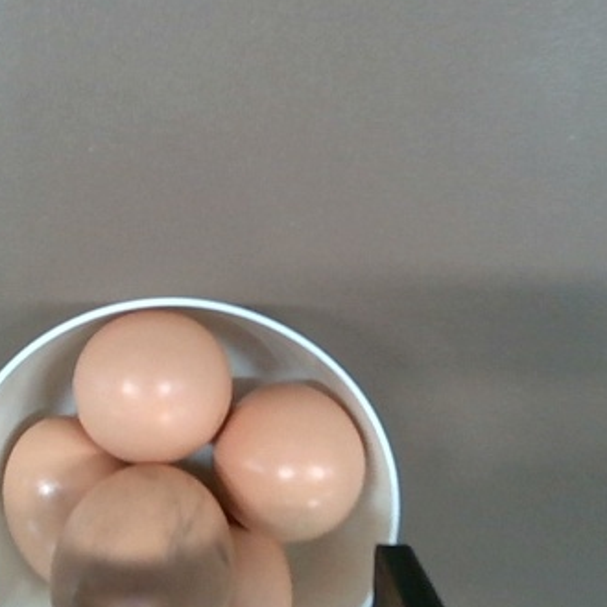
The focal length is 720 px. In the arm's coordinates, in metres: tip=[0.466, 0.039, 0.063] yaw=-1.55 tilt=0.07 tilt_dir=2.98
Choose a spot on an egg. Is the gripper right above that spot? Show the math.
Egg: at (152, 379)
Going straight down, the gripper lands at: (169, 557)
Offset right in the image: about -0.005 m
Offset up in the image: about 0.037 m
Image right, in the arm's axes = (cos(yaw), sin(yaw)) = (cos(-1.55), sin(-1.55)) = (0.021, -1.000)
Image up, in the arm's axes = (-sin(yaw), cos(yaw)) = (1.000, 0.021)
Move = offset right * image right + offset up * image up = -0.005 * (0.021, -1.000) + 0.037 * (1.000, 0.021) = (0.037, 0.006) m
New position = tip + move = (0.466, 0.039) + (0.037, 0.006) = (0.503, 0.045) m
Distance to move = sqrt(0.037^2 + 0.006^2) = 0.037 m
Lined up (within 0.02 m)? 0.037 >= 0.02, so no
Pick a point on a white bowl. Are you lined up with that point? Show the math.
White bowl: at (268, 351)
Going straight down, the gripper lands at: (169, 557)
Offset right in the image: about 0.026 m
Offset up in the image: about 0.037 m
Image right, in the arm's axes = (cos(yaw), sin(yaw)) = (cos(-1.55), sin(-1.55)) = (0.021, -1.000)
Image up, in the arm's axes = (-sin(yaw), cos(yaw)) = (1.000, 0.021)
Move = offset right * image right + offset up * image up = 0.026 * (0.021, -1.000) + 0.037 * (1.000, 0.021) = (0.038, -0.025) m
New position = tip + move = (0.466, 0.039) + (0.038, -0.025) = (0.504, 0.014) m
Distance to move = sqrt(0.038^2 + (-0.025)^2) = 0.045 m
Lined up (within 0.02 m)? 0.045 >= 0.02, so no
